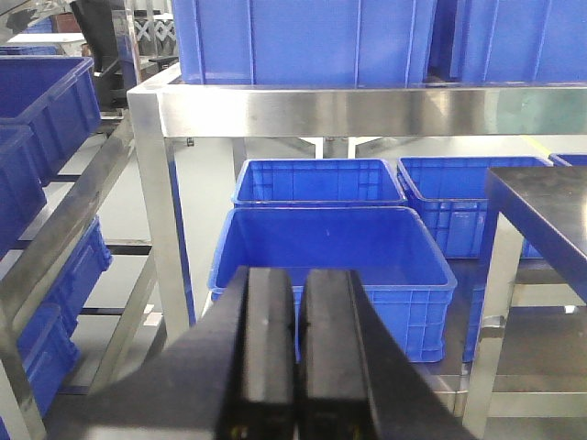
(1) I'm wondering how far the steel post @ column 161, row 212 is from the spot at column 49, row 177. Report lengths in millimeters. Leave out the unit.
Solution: 479
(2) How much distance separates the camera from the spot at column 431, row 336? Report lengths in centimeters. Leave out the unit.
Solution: 80.5
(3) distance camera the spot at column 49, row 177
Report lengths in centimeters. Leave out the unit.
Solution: 95.8
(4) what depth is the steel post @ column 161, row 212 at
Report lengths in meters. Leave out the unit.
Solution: 0.609
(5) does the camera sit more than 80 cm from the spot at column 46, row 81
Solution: yes
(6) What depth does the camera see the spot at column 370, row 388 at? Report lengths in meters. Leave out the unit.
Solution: 0.072
